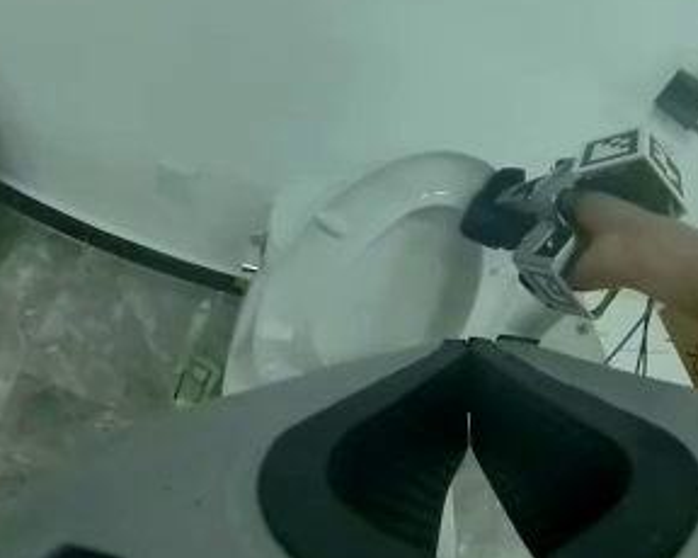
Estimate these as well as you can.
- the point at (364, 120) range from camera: 26 inches
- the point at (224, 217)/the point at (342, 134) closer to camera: the point at (342, 134)
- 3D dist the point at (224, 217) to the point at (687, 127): 45 inches
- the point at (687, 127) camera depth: 22 inches
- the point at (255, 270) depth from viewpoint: 21 inches
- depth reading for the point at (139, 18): 21 inches
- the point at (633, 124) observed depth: 24 inches
